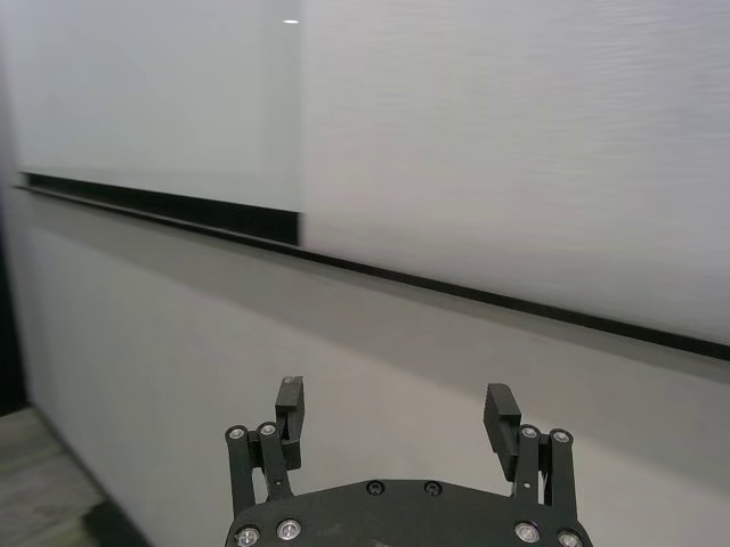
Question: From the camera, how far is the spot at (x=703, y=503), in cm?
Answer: Estimated at 42.9 centimeters.

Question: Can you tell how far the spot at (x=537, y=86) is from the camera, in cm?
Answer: Approximately 38.8 centimeters.

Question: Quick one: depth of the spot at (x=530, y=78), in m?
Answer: That's 0.389 meters.

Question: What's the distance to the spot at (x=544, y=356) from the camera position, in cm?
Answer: Looks like 45.9 centimeters.

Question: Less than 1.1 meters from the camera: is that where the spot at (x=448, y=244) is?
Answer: yes

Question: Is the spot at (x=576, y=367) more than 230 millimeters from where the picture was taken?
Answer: yes

